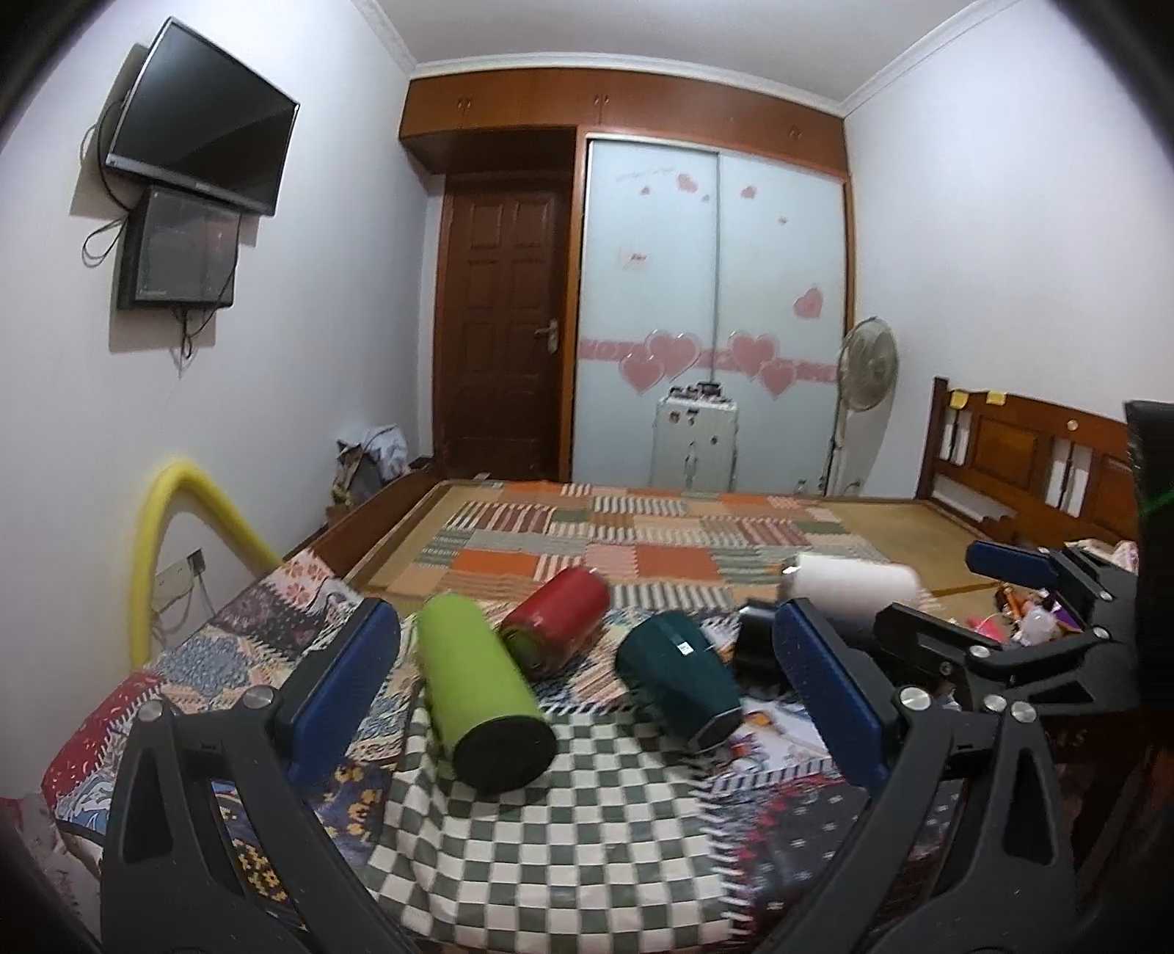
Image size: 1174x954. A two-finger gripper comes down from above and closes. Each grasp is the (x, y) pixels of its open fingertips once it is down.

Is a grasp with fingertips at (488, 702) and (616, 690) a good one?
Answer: No

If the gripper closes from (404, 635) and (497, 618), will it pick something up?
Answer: No

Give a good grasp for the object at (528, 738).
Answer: [[414, 689], [524, 670]]

